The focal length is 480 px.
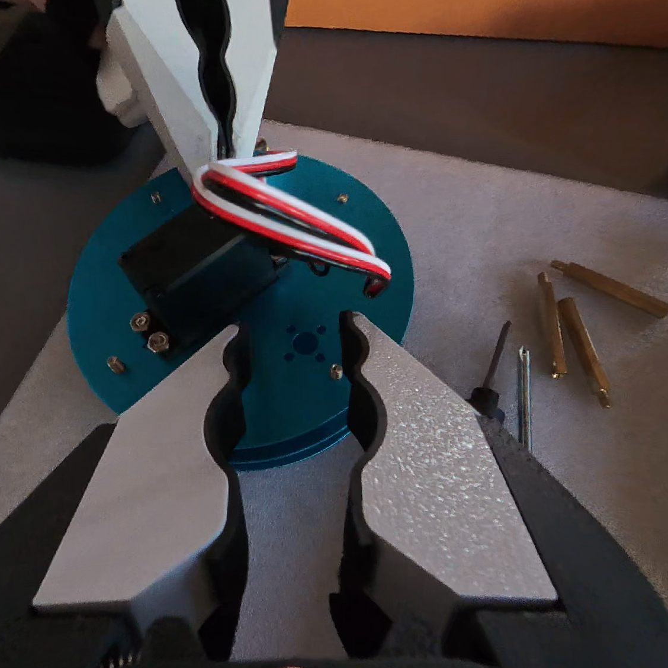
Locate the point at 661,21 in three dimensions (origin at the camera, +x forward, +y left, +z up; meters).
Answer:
(0.272, -0.166, 0.158)

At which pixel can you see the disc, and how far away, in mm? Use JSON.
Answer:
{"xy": [99, 291], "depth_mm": 164}

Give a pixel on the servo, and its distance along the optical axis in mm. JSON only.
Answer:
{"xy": [198, 266], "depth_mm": 131}

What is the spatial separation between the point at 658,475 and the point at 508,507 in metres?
0.13

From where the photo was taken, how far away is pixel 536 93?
271 millimetres

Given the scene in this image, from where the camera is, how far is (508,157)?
0.25 m

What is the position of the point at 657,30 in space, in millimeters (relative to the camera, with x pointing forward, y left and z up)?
(277, -167, 156)

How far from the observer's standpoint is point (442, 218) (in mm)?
231

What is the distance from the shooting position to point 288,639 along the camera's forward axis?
0.490ft

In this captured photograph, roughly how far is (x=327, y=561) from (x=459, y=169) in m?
0.19

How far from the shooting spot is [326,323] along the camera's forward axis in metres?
0.16

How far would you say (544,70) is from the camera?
0.28 meters

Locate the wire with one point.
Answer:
(302,222)

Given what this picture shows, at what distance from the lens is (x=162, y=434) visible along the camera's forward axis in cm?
8.8

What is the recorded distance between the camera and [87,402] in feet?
0.62

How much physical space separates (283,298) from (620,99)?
0.727 ft

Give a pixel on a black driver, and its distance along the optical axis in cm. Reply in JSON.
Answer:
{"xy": [490, 383], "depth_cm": 18.1}
